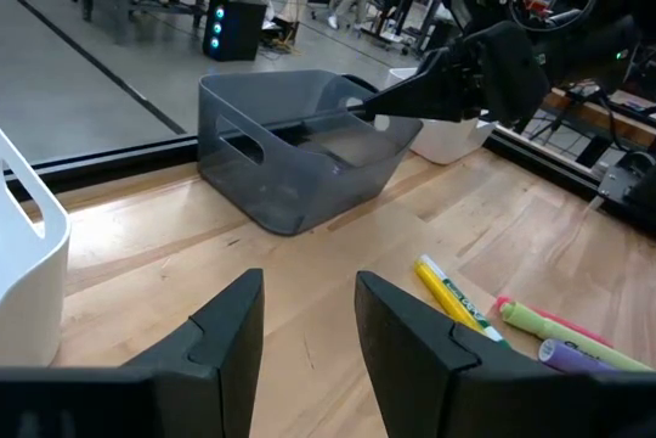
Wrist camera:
How far across, left or right, is the yellow highlighter from the jaws (inches)? Just the number. Positive means right.
4.8
How far across, left or right, is the yellow-green marker at 425,260 from the jaws (inches)? Just the number. Use signs: + is right.
4.4
How far across, left or right, is the pink marker at 503,299 from the jaws (inches)? Just the number. Positive means right.
6.9
How far across, left or right, is the lavender marker at 563,358 from the jaws (inches)? Just the number. Use signs: + is right.
7.4
